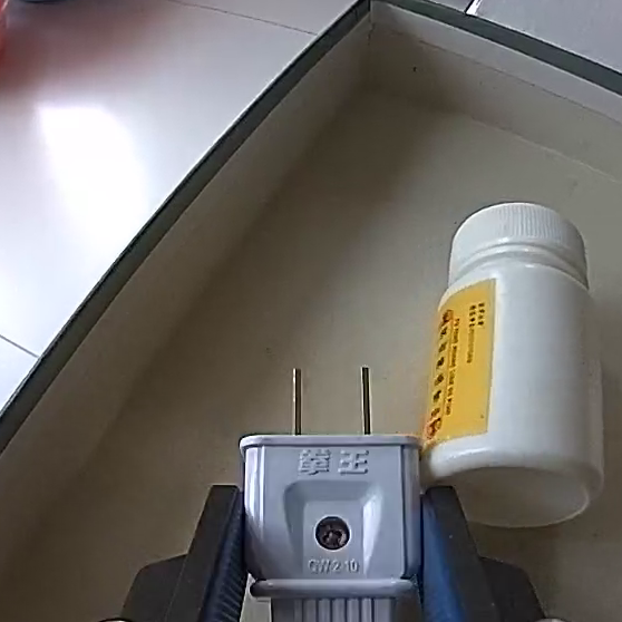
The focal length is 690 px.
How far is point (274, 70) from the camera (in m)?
1.056
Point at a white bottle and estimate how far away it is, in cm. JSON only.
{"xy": [511, 428], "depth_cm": 11.2}
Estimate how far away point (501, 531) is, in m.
0.138
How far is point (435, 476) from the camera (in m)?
0.117
